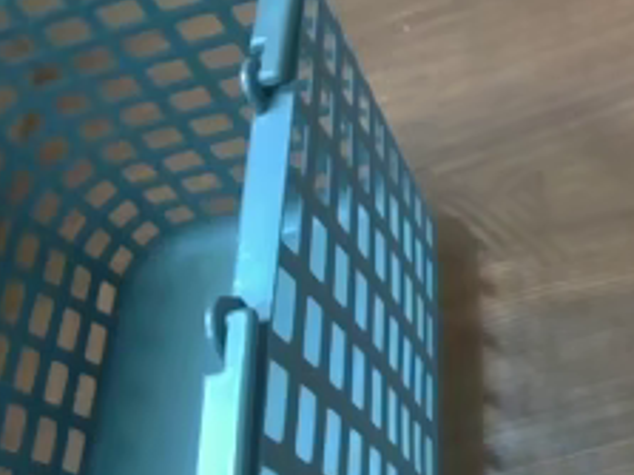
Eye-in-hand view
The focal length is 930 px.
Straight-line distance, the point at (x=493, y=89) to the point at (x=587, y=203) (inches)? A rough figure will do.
5 inches
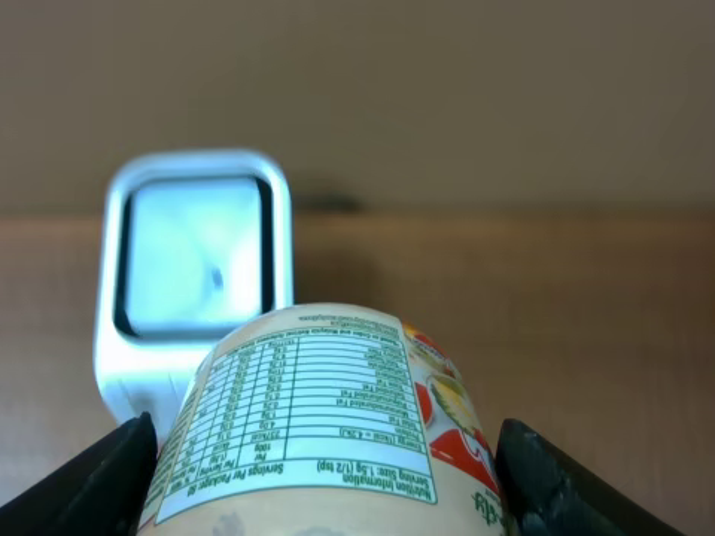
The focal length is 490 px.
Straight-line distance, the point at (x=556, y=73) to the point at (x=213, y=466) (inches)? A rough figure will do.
10 inches
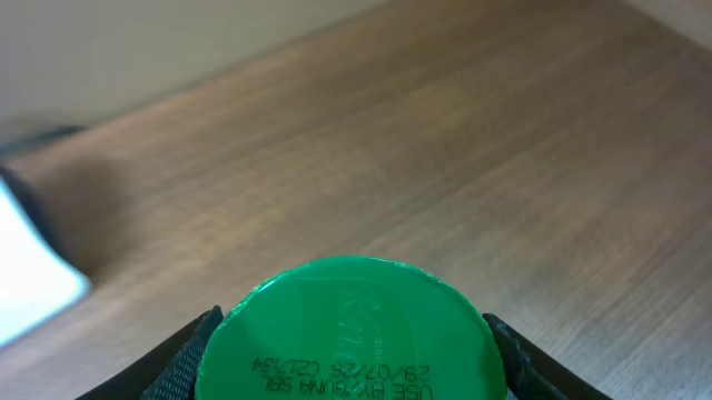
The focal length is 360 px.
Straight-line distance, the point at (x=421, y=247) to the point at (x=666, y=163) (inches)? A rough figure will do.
11 inches
